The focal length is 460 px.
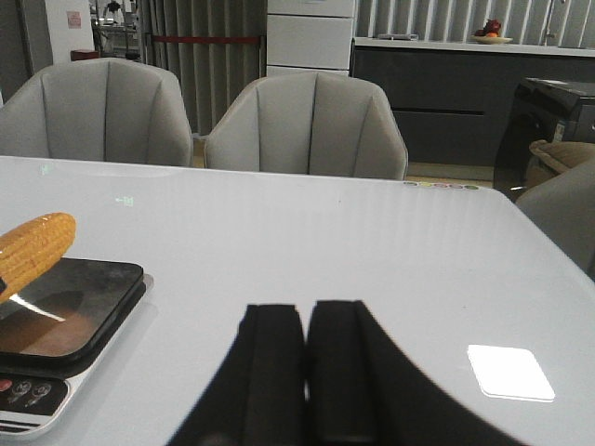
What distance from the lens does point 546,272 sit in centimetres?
56.0

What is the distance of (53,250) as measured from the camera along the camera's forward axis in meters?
0.40

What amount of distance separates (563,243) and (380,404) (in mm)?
788

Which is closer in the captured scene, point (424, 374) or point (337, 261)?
point (424, 374)

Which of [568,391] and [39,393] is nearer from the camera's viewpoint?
[39,393]

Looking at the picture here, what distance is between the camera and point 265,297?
1.584 ft

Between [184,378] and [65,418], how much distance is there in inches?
3.38

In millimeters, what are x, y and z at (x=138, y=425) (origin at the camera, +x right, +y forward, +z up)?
(-110, 325, -150)

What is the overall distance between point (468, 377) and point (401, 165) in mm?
681

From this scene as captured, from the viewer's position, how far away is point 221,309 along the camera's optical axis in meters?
0.46

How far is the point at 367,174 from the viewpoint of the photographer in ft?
3.55

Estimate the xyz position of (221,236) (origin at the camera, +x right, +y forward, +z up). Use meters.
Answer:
(-0.099, 0.618, -0.033)

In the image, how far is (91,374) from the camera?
1.207ft

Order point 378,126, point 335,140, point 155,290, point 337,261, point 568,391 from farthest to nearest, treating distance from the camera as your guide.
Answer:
point 335,140, point 378,126, point 337,261, point 155,290, point 568,391

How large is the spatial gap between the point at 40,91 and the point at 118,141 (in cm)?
21.2

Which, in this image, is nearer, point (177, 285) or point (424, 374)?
point (424, 374)

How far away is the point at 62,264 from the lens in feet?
1.50

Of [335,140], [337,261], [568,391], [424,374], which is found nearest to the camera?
[424,374]

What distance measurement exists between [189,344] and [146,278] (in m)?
0.10

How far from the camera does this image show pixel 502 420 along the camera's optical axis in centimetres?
34.5

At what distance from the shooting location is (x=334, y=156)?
1141 millimetres

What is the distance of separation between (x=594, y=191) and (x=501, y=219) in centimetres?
14.9

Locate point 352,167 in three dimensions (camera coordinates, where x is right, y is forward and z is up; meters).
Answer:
(0.142, 1.123, 0.109)
